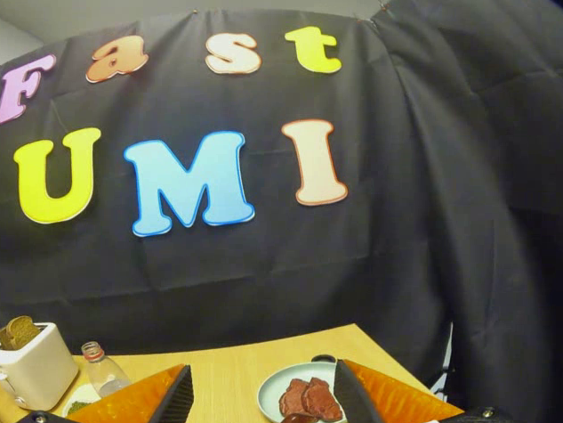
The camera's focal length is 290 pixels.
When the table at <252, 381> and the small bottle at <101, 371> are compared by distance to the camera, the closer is the small bottle.
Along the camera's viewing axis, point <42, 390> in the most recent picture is 30.6 cm out.
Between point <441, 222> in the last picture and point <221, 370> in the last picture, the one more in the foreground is point <221, 370> in the last picture.
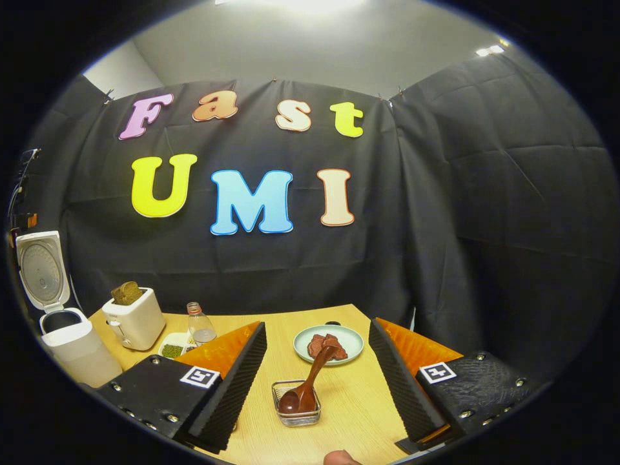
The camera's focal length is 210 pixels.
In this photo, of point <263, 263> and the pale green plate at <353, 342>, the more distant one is point <263, 263>.
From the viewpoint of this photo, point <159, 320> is 51.9 cm away.
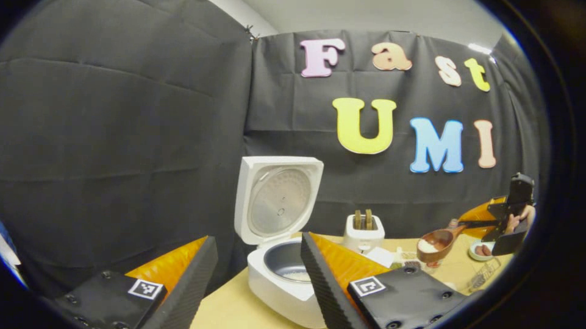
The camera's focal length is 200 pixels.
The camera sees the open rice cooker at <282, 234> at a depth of 52.6 cm.
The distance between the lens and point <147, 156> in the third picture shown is 59.3 cm.
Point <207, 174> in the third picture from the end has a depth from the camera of 80.1 cm.
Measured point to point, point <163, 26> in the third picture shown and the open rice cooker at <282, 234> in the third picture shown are 108.1 cm apart.
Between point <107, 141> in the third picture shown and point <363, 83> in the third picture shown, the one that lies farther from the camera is point <363, 83> in the third picture shown.
